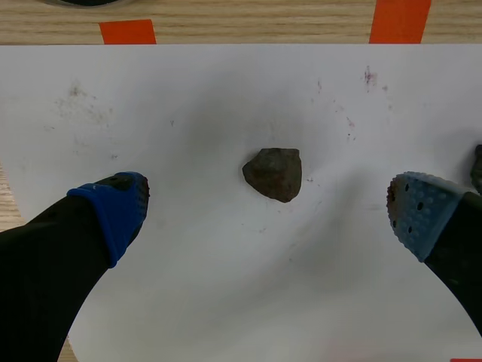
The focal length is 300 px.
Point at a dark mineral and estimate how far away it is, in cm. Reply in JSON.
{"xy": [275, 173], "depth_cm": 11.8}
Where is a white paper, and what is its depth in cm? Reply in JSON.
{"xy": [227, 302], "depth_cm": 17.9}
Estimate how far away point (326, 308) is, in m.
0.184
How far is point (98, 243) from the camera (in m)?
0.086
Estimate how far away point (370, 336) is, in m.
0.197
